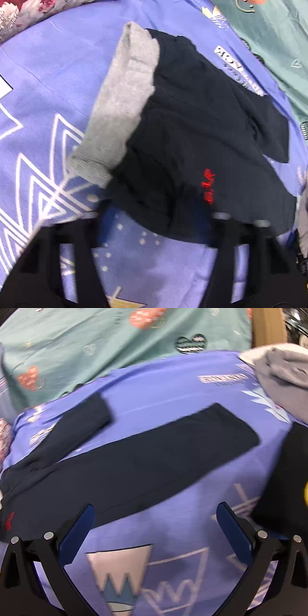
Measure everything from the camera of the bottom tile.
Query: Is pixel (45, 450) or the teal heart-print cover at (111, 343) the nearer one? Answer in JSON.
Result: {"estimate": "pixel (45, 450)"}
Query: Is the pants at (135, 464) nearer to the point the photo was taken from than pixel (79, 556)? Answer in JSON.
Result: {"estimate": false}
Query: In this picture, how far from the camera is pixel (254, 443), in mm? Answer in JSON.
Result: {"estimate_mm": 189}
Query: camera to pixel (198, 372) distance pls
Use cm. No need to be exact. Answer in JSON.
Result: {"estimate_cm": 38}
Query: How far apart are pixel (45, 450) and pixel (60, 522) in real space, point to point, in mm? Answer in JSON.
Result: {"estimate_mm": 193}
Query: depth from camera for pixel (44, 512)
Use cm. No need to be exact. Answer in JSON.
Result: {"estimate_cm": 20}
